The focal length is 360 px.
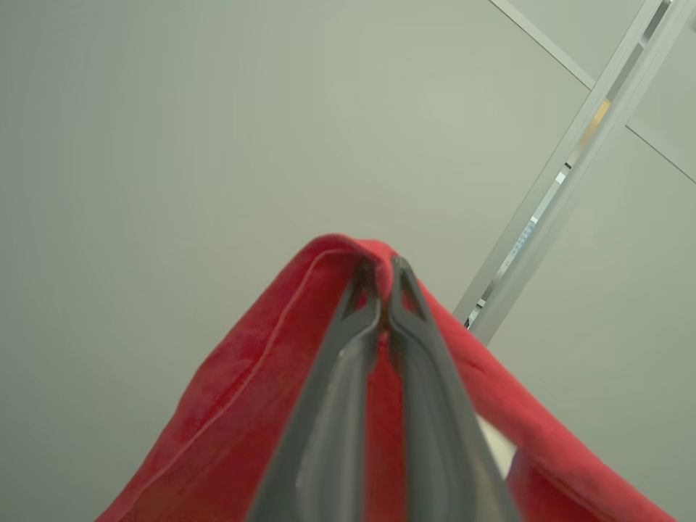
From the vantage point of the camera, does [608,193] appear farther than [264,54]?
Yes

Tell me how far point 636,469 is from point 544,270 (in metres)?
0.49

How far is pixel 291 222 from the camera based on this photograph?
515mm

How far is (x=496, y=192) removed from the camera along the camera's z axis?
545 mm

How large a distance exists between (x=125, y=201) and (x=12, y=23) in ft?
0.85

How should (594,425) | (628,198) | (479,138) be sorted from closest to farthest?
1. (479,138)
2. (628,198)
3. (594,425)

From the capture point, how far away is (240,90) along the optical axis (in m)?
0.48

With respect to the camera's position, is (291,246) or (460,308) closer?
(291,246)

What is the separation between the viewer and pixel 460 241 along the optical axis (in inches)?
21.70

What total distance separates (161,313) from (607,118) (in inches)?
29.23

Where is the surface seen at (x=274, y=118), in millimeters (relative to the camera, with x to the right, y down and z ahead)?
(-101, -197, 487)

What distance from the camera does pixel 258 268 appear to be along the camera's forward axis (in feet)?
1.71

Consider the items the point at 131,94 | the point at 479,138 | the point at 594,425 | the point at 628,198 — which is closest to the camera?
the point at 131,94

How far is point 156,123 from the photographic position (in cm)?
47.3

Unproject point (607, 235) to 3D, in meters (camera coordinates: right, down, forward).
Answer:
(0.453, -0.045, 0.583)

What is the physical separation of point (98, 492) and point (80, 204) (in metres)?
0.43

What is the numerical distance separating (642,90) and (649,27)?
97 millimetres

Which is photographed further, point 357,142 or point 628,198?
point 628,198

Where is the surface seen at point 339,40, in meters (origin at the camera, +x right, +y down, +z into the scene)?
(-0.012, -0.306, 0.478)

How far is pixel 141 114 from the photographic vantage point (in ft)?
1.54

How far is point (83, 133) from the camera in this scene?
0.47m

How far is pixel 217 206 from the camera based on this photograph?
1.643 feet

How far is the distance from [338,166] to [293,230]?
0.11 meters
